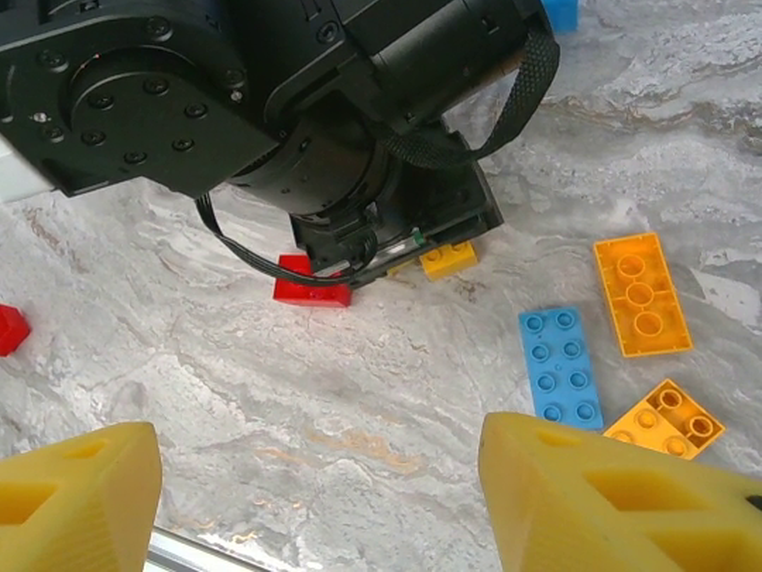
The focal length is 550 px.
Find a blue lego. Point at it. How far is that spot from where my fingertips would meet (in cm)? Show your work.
Where the fingertips would meet: pixel (318, 442), depth ≈ 9.3 cm
Blue lego: pixel (560, 367), depth ≈ 29.3 cm
Forward = object depth − fingertip depth = 29.3 − 9.3 = 20.0 cm
Right of the fingertips ≈ 13.2 cm
Down from the fingertips ≈ 3.6 cm
Straight-line distance = √(forward² + right² + down²) = √(20.0² + 13.2² + 3.6²) = 24.2 cm
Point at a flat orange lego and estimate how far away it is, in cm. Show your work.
Pixel: (642, 294)
Edges: (624, 237), (658, 353)
Size in pixels = √((658 − 624)² + (353 − 237)²) = 121 px
Actual size ≈ 6.3 cm
Distance = focal length × actual size ÷ size in pixels = 550 × 6.3 ÷ 121 = 28.6 cm
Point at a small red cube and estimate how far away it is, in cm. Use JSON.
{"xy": [4, 328], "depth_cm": 46.3}
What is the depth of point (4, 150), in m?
0.144
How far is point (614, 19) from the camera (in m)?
0.370
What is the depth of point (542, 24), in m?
0.164
